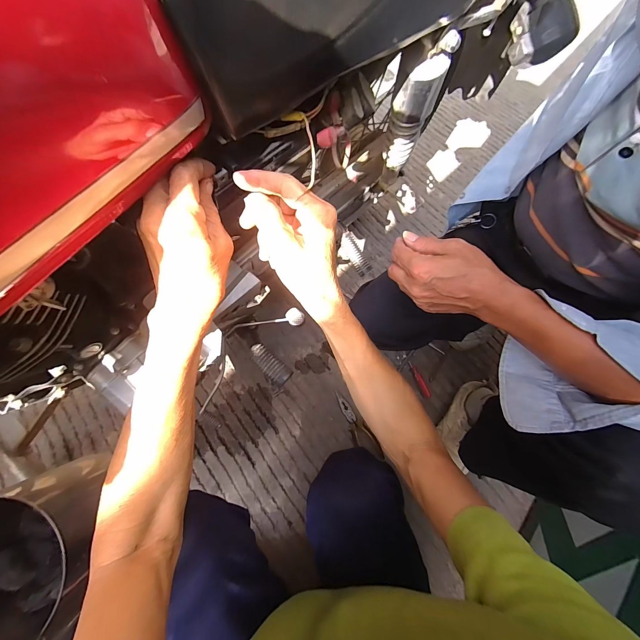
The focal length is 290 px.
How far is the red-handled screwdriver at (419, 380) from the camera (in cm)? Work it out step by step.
Edges: (410, 362), (428, 398)
True size across the line of sight ≈ 10.4 cm
Size in pixels = √((428 - 410)² + (398 - 362)²) = 40 px
Distance from the camera = focal length · true size / size in pixels = 290 · 10.4 / 40 = 75.4 cm
